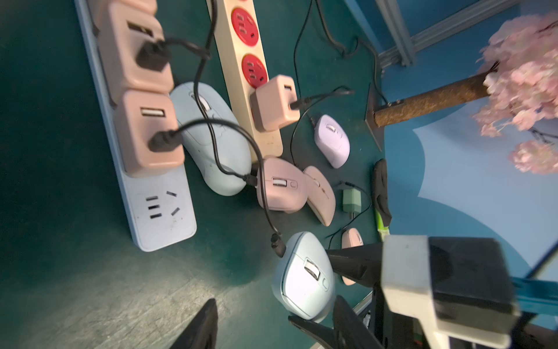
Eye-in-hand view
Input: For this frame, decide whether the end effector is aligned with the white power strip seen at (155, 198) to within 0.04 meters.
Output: No
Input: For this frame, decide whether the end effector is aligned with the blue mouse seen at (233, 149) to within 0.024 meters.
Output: No
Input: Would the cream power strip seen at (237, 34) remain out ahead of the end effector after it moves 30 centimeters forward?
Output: No
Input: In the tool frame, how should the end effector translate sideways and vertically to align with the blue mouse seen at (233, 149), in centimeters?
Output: Move the gripper 4.1 centimeters to the left and 3.4 centimeters up.
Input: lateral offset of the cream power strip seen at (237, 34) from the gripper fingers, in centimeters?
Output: I'd say 4.0 centimeters to the left.
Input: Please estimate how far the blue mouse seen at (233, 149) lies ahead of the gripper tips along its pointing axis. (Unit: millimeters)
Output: Around 124 millimeters to go.
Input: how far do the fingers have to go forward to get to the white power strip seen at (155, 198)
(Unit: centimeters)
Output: About 6.7 centimeters, forward only.
